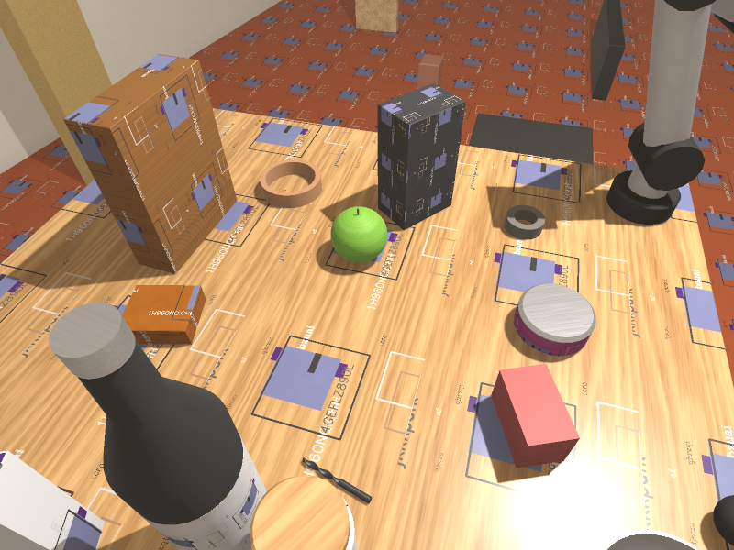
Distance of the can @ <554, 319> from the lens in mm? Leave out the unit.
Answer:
544
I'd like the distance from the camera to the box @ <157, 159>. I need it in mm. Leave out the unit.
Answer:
563
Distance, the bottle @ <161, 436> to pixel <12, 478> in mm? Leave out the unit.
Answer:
156
